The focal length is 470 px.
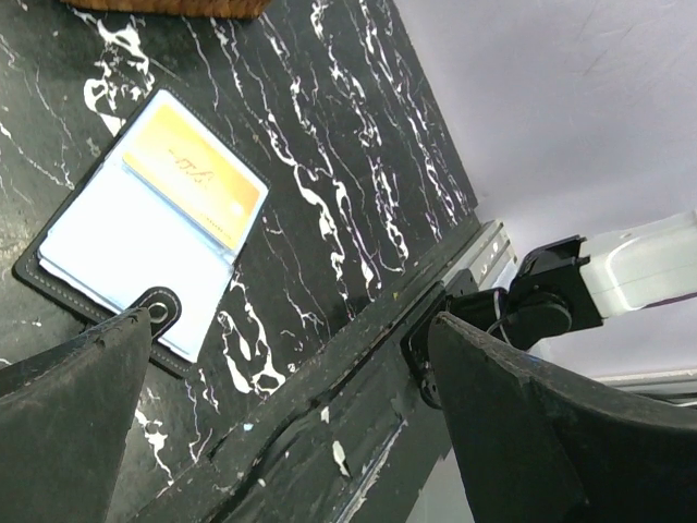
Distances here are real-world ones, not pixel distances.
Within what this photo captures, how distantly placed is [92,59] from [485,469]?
28.2cm

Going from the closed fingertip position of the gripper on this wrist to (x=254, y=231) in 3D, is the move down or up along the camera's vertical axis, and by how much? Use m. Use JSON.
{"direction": "up", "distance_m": 0.040}

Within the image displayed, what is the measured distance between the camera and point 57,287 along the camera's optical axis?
0.205 metres

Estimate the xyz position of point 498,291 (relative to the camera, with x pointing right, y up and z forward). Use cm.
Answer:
(14.3, -2.9, 47.5)

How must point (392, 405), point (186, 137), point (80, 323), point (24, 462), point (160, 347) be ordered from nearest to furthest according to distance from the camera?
point (24, 462) → point (80, 323) → point (160, 347) → point (186, 137) → point (392, 405)

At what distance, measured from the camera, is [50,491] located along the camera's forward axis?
0.084 meters

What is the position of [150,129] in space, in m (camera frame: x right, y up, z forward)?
(-0.116, 0.077, 0.264)

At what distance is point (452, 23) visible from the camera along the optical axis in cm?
67.4

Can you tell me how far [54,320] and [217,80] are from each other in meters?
0.211

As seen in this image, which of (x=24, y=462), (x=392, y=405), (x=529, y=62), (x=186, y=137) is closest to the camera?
(x=24, y=462)

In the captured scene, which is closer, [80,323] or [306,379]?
[80,323]

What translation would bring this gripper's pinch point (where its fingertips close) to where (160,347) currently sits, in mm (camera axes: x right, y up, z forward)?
(-80, -26, 91)

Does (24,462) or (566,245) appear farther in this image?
(566,245)

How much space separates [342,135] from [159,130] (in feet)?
0.718

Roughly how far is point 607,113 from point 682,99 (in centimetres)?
7.4

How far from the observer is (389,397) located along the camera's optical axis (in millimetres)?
406

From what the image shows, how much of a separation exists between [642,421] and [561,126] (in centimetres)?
67.3

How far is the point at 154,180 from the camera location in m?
0.257

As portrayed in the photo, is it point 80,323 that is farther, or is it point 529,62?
point 529,62

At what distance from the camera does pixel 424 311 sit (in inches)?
19.47

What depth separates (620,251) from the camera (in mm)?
397

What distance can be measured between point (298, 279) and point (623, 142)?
51.0 cm

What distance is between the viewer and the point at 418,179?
1.874 ft

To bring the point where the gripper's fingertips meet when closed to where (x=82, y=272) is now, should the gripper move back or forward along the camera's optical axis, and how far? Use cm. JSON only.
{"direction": "forward", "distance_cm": 6.2}

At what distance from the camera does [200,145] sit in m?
0.291

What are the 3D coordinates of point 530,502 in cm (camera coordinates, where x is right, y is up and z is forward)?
(3.4, -4.5, 9.1)

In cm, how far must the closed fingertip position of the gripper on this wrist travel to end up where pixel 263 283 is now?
17.5
